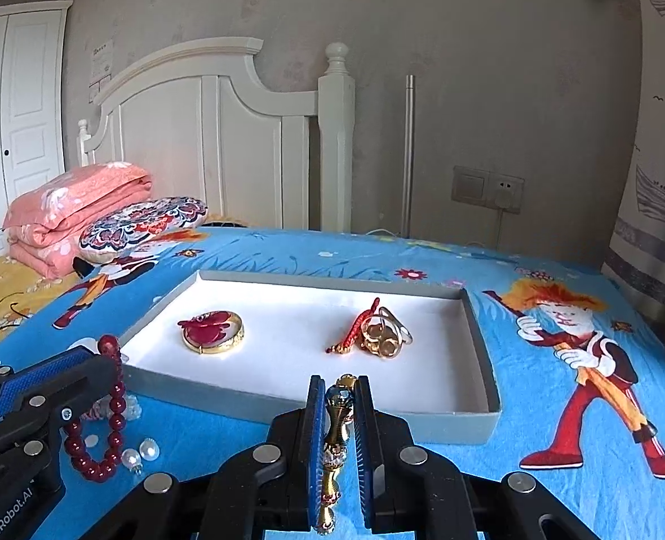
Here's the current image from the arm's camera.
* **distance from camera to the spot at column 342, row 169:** 87 cm
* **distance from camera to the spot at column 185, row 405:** 22 cm
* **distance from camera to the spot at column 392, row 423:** 9 cm
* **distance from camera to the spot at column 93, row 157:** 142 cm
